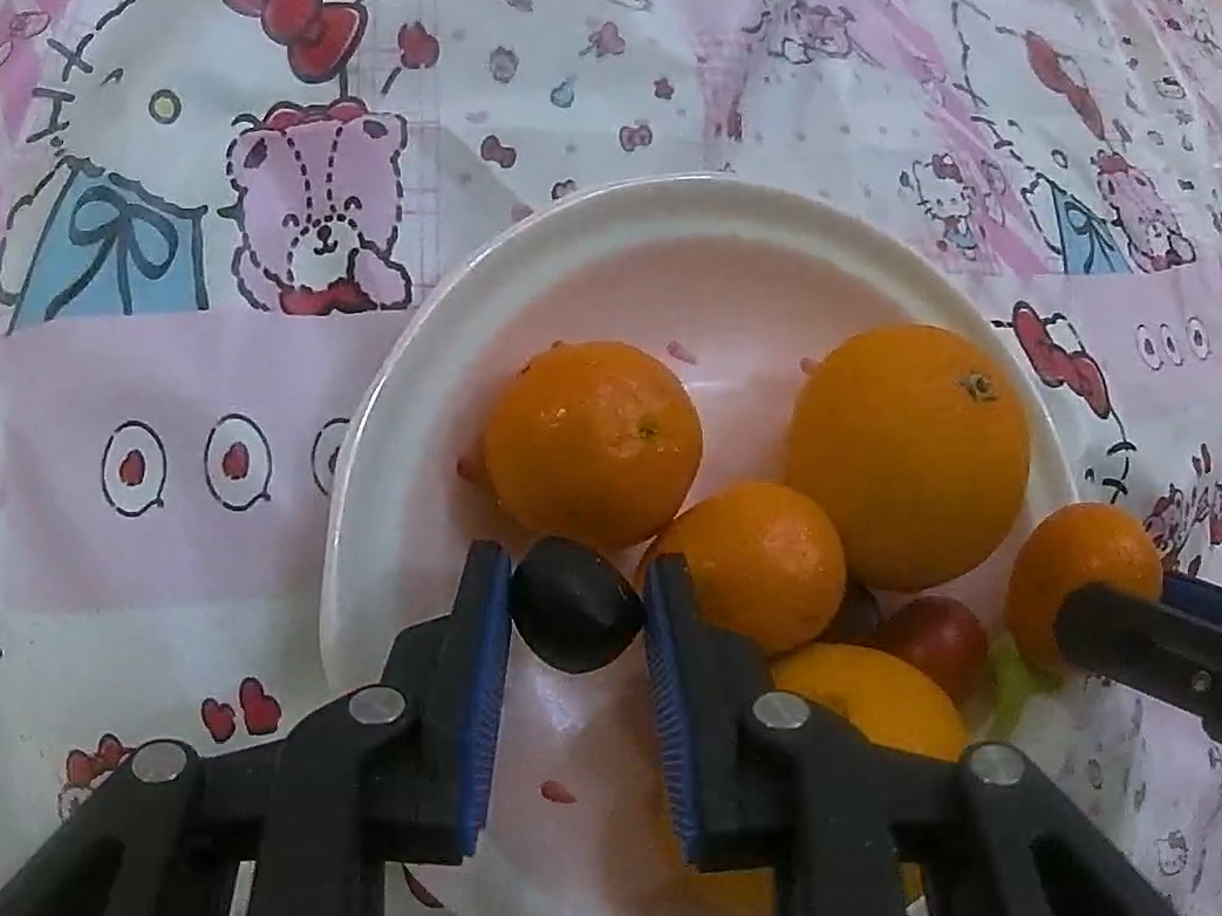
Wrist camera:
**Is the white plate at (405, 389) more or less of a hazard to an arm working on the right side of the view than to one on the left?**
less

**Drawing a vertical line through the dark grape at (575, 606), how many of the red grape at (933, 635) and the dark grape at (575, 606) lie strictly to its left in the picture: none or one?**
none

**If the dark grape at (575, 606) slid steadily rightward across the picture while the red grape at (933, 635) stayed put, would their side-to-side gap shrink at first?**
yes

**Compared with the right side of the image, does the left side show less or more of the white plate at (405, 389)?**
more

